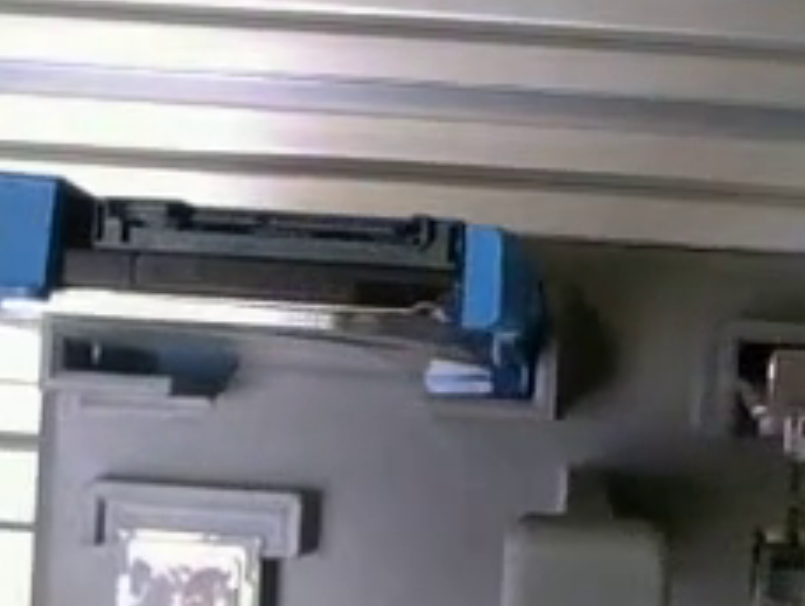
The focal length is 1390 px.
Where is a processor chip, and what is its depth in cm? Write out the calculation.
Position in the image: (183, 583)
Opposite edges: (117, 604), (257, 604)
Size in the image = 257 - 117 = 140 px
Actual size: about 3.6 cm
Depth = focal length * actual size / size in the image = 1390 * 3.6 / 140 = 35.7 cm
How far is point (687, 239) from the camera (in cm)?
37.9
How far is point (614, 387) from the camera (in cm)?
37.3
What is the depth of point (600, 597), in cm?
23.6
